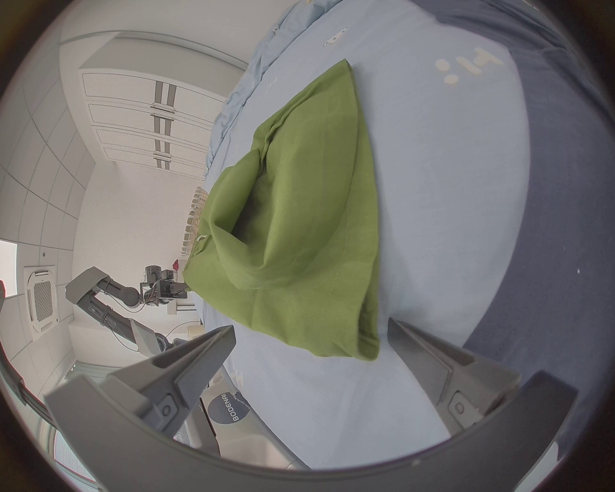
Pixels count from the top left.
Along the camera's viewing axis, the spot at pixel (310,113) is 11.3cm out.
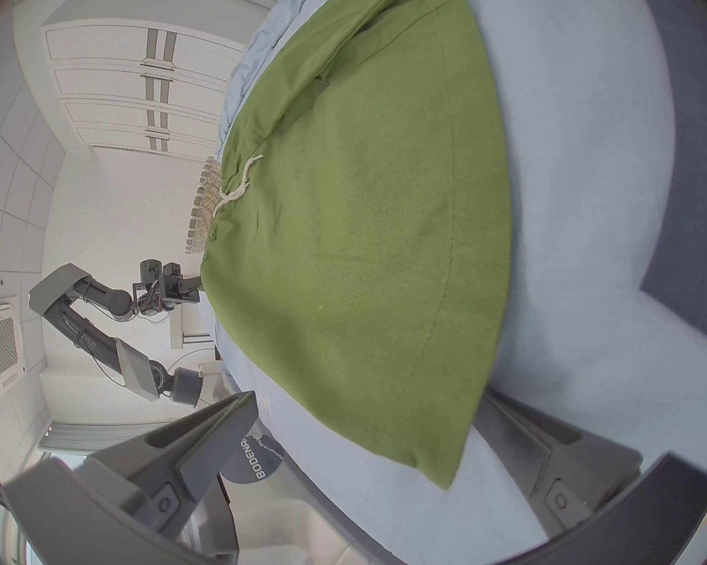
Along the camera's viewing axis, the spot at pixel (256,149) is 23.9cm out.
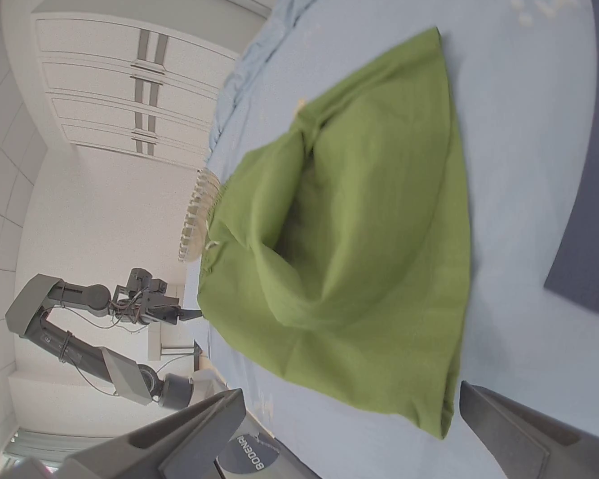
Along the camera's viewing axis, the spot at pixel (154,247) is 276.4cm out.
